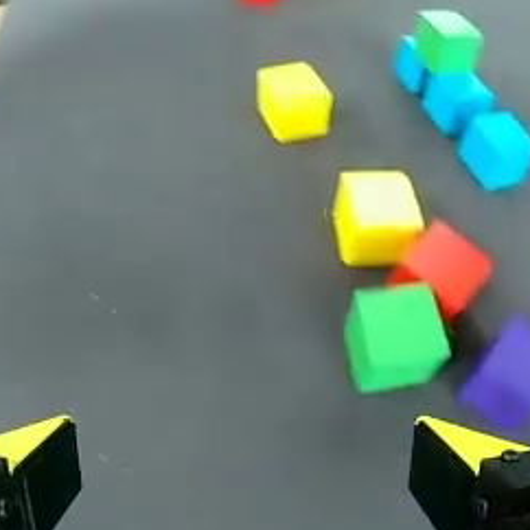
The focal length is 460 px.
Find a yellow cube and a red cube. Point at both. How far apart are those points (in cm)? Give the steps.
Yellow cube: at (375, 213), depth: about 18.7 cm
Red cube: at (445, 261), depth: about 17.4 cm
Gap in the image plane: about 3.3 cm
Depth gap = 18.7 - 17.4 = 1.3 cm
Total distance = sqrt(gap in the image plane^2 + depth gap^2) = sqrt(3.3^2 + 1.3^2) = 3.5 cm
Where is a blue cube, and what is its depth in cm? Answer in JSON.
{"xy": [498, 147], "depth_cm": 21.6}
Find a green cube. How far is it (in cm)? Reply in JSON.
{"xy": [450, 42], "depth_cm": 22.9}
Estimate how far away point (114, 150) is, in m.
0.254
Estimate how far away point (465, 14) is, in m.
0.361
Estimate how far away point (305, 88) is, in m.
0.236
